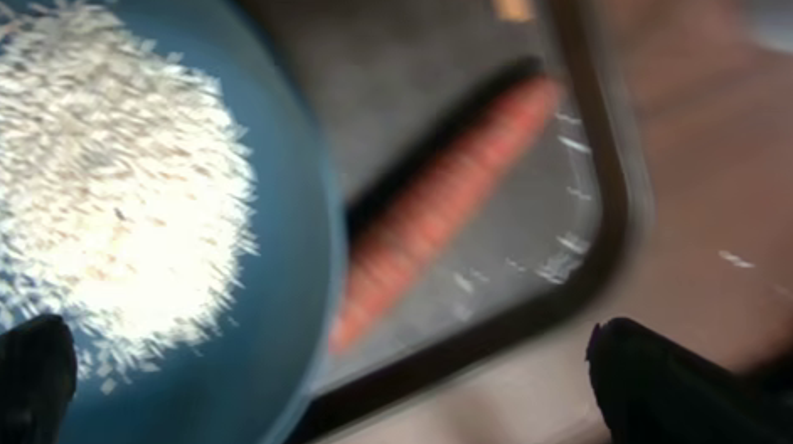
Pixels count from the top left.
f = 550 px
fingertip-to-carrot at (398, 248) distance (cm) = 9
